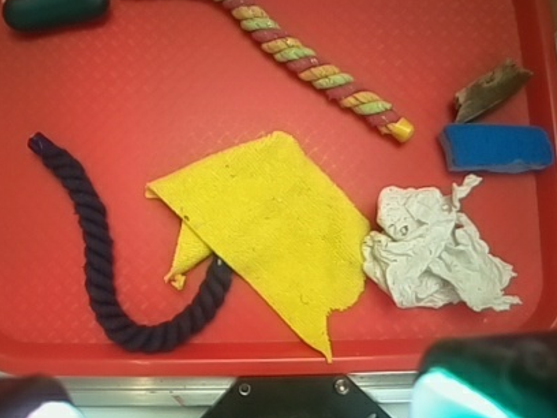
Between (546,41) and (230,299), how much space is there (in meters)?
0.274

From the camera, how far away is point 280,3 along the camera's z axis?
31.5 cm

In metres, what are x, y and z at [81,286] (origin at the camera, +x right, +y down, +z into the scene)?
(-0.127, 0.049, 0.280)

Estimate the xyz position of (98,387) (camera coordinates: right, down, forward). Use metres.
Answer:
(-0.117, 0.116, 0.279)

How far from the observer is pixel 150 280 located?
283 millimetres

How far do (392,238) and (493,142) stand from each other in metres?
0.093

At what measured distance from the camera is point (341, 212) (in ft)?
0.963

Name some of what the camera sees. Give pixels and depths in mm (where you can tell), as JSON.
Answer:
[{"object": "red tray", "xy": [251, 358], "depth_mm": 271}, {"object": "blue sponge", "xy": [496, 148], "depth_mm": 297}, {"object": "multicolored rope", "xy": [270, 37]}, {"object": "dark green capsule", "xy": [55, 7], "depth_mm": 290}, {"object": "brown scrap", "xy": [493, 85], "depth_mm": 295}, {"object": "yellow cloth", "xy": [270, 226], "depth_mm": 288}]

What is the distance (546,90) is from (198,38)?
23.5cm

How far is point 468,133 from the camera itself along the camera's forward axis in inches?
11.72

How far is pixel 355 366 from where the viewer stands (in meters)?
0.274

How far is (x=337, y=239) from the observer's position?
0.292 meters

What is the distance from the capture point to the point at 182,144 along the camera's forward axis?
29.7 cm

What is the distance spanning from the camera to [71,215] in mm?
285

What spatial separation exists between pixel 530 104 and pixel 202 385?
0.291m
